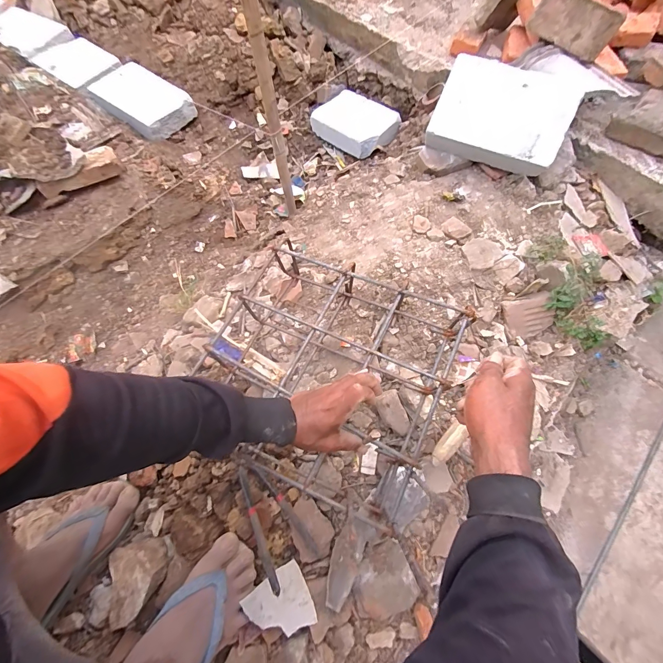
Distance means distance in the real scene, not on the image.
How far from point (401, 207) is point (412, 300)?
28.0cm

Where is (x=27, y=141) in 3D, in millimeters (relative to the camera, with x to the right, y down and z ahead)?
(-880, -555, 947)

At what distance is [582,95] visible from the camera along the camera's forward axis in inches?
30.11

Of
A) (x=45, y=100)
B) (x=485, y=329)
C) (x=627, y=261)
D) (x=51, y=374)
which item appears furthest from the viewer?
(x=45, y=100)

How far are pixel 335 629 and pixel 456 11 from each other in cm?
184.3

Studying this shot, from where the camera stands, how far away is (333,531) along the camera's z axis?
1.897 feet

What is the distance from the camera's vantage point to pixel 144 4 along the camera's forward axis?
1.241 meters

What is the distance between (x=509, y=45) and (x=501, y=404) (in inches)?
50.52

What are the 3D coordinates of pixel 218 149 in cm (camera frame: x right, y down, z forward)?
(-43.9, -71.2, 125.1)

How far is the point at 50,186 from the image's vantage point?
0.884 m

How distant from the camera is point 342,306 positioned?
0.707 m

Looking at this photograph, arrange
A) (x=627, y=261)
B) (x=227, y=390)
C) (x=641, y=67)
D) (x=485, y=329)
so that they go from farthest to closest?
(x=641, y=67) > (x=627, y=261) > (x=485, y=329) > (x=227, y=390)

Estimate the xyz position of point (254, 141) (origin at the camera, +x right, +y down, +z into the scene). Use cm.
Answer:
(-29.2, -73.3, 123.2)

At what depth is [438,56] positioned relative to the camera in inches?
40.74

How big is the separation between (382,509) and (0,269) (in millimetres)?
1117

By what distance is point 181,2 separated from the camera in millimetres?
1234

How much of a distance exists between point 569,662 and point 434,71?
53.39 inches

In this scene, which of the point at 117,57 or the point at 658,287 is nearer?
the point at 658,287

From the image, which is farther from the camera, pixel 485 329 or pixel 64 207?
pixel 64 207

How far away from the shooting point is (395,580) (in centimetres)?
55.6

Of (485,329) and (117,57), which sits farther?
(117,57)

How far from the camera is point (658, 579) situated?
2.216 ft

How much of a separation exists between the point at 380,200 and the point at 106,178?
0.792 meters
